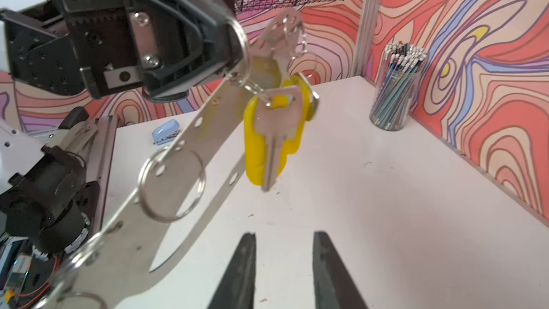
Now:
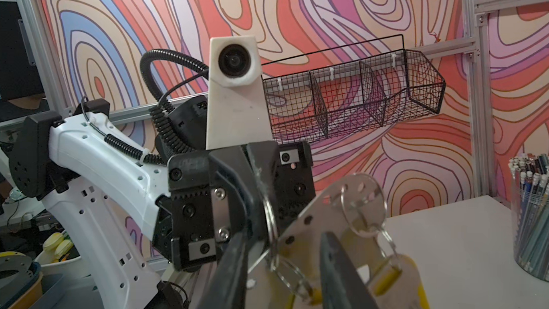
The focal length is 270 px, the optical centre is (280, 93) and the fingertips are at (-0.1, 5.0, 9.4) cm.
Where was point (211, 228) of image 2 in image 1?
[133, 56]
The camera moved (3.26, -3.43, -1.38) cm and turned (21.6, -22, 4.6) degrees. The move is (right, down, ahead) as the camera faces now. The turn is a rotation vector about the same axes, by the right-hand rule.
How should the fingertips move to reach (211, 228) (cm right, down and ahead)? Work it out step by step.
In image 1: (133, 56)
Lens distortion: small, but non-square pixels can throw off triangulation
Depth by eye ≈ 18.2 cm
Right of the camera ≈ -4.6 cm
Down from the camera ≈ 8.5 cm
Offset = (right, down, depth) - fingertips = (-4.6, 8.5, 18.2) - (-0.1, 5.0, 9.4) = (-4.5, 3.5, 8.8) cm
Between the fingers? no
